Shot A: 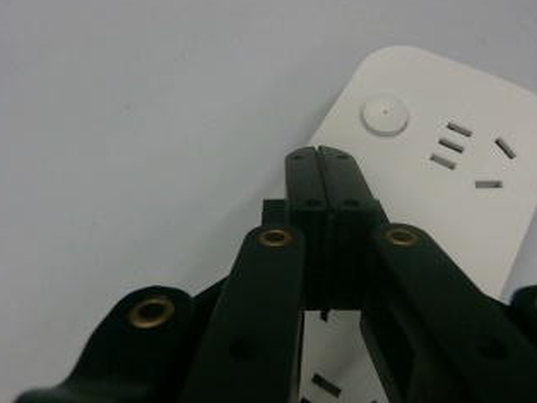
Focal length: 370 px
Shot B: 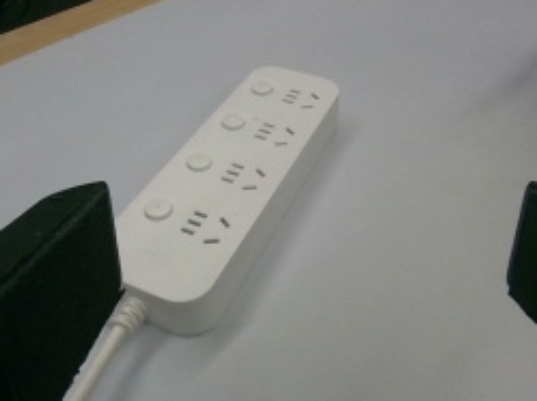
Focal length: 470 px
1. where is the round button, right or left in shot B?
left
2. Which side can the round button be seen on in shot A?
right
